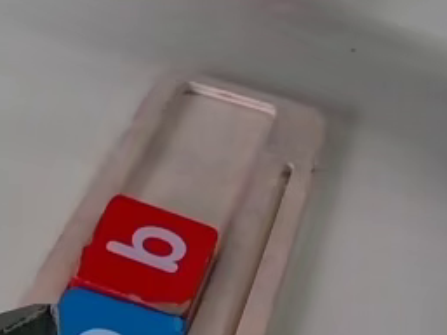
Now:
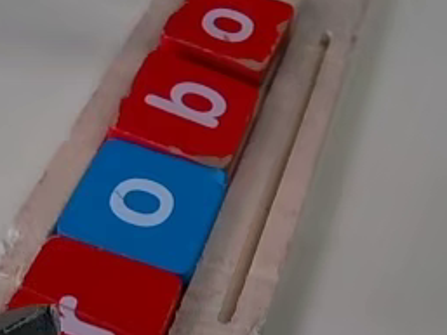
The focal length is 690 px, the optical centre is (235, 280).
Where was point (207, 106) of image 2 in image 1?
[168, 250]
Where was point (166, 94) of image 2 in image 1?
[127, 240]
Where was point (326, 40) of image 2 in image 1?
[287, 172]
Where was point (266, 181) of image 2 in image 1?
[226, 323]
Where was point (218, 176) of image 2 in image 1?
[176, 323]
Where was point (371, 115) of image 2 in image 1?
[330, 248]
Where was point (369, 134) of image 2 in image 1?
[328, 268]
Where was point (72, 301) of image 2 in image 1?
out of view
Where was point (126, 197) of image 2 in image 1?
out of view
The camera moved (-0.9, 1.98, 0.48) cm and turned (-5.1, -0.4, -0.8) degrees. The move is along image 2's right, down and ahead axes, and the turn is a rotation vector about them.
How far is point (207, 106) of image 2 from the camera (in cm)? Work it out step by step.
Same point in image 1: (168, 250)
Lens distortion: small
Without the rotation = (168, 250) rotated by (5.1, 0.4, 0.8) degrees = (173, 187)
Parallax in y = 187 - 106 = 81 px
Pixels from centre = 187 - 280 = -93 px
Depth = (focal length * move down - pixels from centre * move ahead) / parallax = (690 * 1.98 - (-93) * 0.48) / 81 = (1366.2 - (-44.64)) / 81 = 1410.84 / 81 = 17.4 cm
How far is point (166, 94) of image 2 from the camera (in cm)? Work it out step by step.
Same point in image 1: (127, 240)
Lens distortion: small
Without the rotation = (127, 240) rotated by (5.1, 0.4, 0.8) degrees = (132, 176)
Parallax in y = 176 - 94 = 82 px
Pixels from centre = 176 - 280 = -104 px
Depth = (focal length * move down - pixels from centre * move ahead) / parallax = (690 * 1.98 - (-104) * 0.48) / 82 = (1366.2 - (-49.92)) / 82 = 1416.12 / 82 = 17.3 cm
